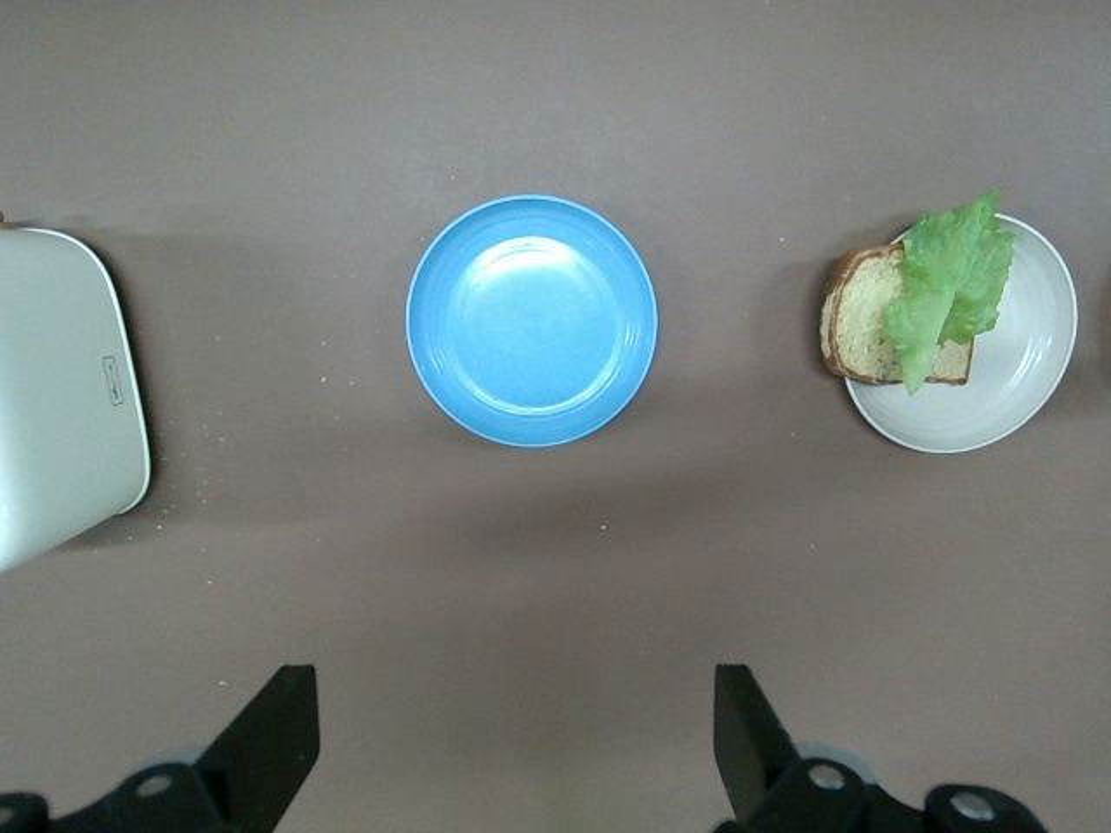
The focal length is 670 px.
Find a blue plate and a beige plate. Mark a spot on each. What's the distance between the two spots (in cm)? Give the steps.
Blue plate: at (530, 320), depth ≈ 54.9 cm
Beige plate: at (1009, 391), depth ≈ 57.3 cm
Difference across the image ≈ 41.4 cm
Depth difference = 57.3 - 54.9 = 2.4 cm
Distance = √(difference across the image² + depth difference²) = √(41.4² + 2.4²) = 41.5 cm
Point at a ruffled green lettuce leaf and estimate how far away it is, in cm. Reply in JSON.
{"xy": [948, 276], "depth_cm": 49.4}
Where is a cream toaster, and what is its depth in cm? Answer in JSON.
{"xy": [51, 391], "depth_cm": 44.6}
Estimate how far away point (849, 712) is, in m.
0.649
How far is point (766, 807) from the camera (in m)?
0.098
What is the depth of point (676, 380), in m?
0.572
